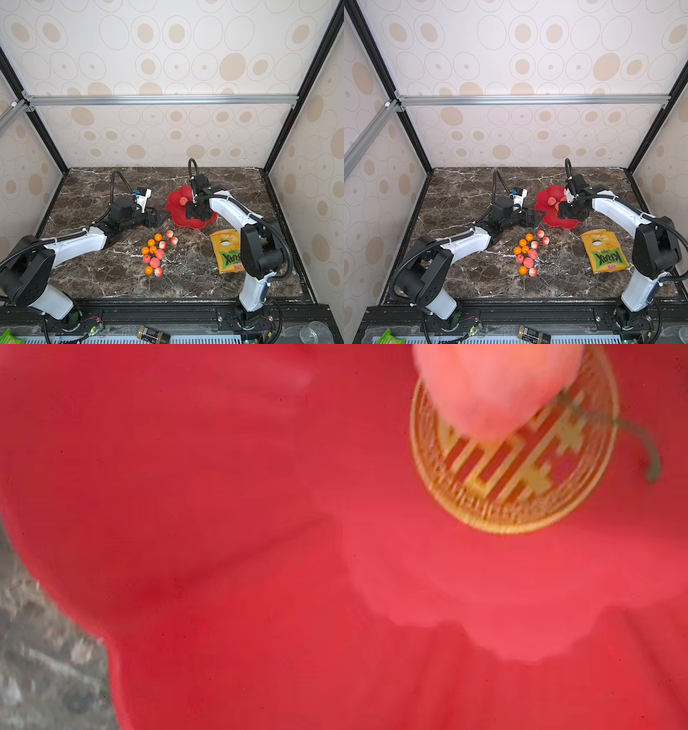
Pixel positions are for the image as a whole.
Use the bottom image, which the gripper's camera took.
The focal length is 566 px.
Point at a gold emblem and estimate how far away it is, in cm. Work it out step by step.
Pixel: (514, 480)
Opposite edges: (417, 472), (617, 417)
Size in the image = sqrt((617 - 417)^2 + (472 - 417)^2) = 207 px
Actual size: about 5.9 cm
Depth = focal length * actual size / size in the image = 566 * 5.9 / 207 = 16.1 cm
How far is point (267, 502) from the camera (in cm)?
17.5
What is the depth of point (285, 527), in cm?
17.6
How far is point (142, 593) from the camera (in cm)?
15.2
